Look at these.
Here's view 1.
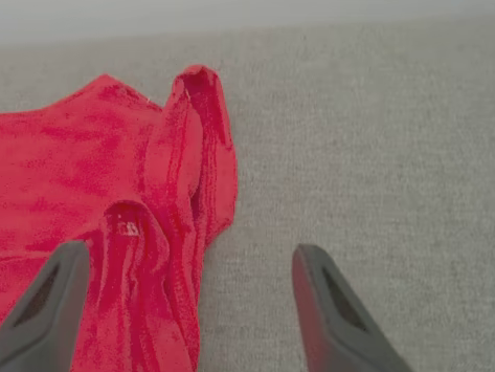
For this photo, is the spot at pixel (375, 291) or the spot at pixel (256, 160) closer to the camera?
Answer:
spot at pixel (375, 291)
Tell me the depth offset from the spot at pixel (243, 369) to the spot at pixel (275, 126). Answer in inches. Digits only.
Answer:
3.5
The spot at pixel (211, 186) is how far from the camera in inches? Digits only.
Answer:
9.9
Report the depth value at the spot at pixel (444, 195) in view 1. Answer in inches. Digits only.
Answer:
10.1
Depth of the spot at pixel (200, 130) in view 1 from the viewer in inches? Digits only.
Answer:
10.2
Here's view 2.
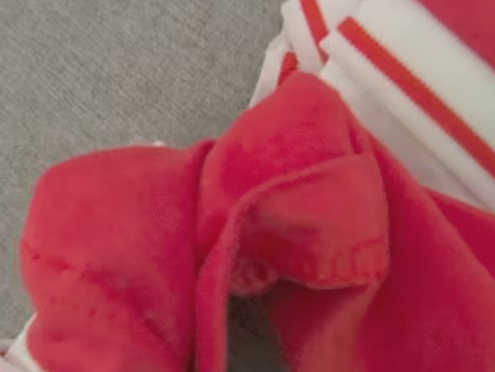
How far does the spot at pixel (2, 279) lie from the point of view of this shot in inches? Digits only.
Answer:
6.2
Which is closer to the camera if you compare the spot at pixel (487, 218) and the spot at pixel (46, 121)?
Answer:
spot at pixel (487, 218)
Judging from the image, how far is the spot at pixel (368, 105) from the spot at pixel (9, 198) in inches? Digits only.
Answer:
4.4
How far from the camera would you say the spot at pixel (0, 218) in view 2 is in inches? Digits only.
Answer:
6.2
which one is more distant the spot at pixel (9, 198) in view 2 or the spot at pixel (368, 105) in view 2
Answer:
spot at pixel (9, 198) in view 2
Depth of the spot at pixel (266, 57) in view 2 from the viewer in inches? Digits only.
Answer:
5.3
